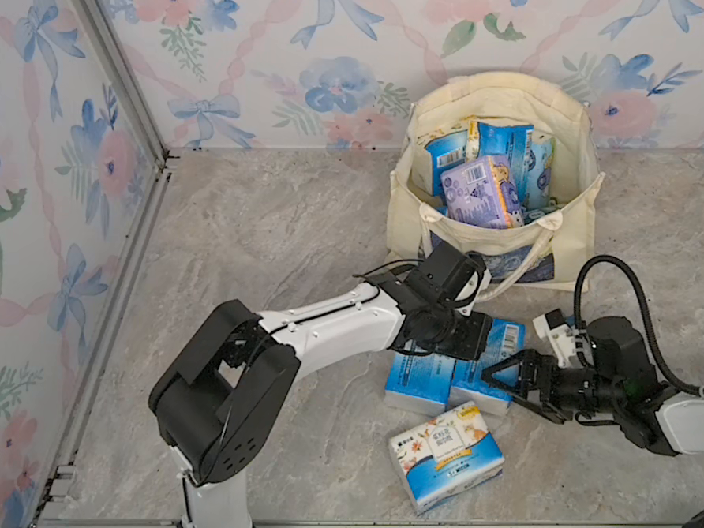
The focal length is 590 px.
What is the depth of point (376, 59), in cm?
110.5
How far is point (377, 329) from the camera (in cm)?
62.0
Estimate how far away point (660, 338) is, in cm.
97.4
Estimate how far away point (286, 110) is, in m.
1.193
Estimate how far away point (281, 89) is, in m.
1.150
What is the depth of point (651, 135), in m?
1.250
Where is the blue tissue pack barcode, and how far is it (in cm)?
(494, 141), 90.4 cm
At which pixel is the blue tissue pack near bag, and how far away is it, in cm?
(447, 151), 95.5 cm
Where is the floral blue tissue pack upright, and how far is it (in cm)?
(539, 148), 96.3 cm
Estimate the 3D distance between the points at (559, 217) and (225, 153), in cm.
75.1
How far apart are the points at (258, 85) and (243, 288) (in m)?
0.395
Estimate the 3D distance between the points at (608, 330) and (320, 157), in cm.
70.7
